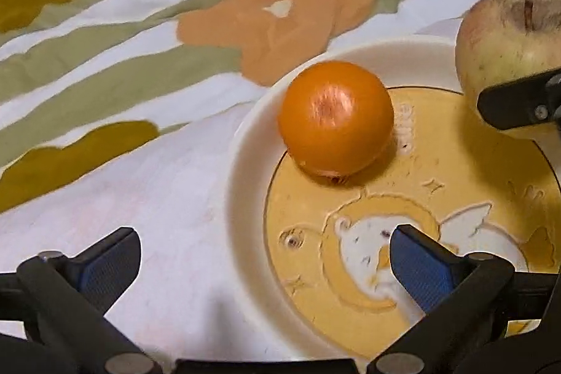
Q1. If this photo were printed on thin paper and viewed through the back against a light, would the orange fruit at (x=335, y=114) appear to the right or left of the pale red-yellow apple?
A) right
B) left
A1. A

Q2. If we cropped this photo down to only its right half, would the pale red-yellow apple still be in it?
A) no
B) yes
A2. B

